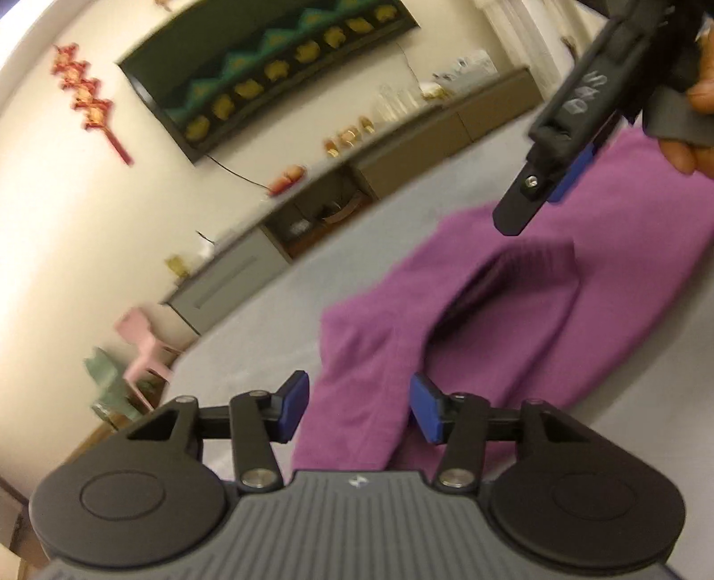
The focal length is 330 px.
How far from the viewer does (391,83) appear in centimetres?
146.9

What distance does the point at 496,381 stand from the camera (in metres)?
0.16

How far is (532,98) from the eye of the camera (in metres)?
1.25

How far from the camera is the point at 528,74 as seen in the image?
119.5cm

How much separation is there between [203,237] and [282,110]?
0.81 m

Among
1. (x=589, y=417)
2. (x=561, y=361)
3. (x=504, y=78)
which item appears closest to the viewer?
(x=589, y=417)

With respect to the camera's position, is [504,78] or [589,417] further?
[504,78]

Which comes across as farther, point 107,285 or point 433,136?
point 107,285

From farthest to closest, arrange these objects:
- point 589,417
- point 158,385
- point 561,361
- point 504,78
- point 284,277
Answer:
1. point 158,385
2. point 504,78
3. point 284,277
4. point 561,361
5. point 589,417

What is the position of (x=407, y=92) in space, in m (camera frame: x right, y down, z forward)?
(0.243, -1.027, 1.415)

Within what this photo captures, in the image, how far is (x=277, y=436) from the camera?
93 millimetres

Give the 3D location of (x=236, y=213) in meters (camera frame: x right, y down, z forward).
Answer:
(-0.654, -0.454, 1.656)

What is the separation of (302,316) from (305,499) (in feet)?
1.15

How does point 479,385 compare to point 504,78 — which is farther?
point 504,78

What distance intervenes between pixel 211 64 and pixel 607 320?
1738mm

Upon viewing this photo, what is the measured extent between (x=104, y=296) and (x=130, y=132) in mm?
1044

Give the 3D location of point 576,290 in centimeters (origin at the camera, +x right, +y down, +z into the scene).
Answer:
(13.9, -0.5, 17.8)

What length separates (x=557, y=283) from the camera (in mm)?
183

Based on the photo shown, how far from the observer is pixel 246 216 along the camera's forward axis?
1671 millimetres

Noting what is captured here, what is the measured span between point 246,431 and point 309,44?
1694 millimetres

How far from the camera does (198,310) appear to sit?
149.9 cm

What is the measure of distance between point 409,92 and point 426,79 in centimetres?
19.6

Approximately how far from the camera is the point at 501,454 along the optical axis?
0.440 feet
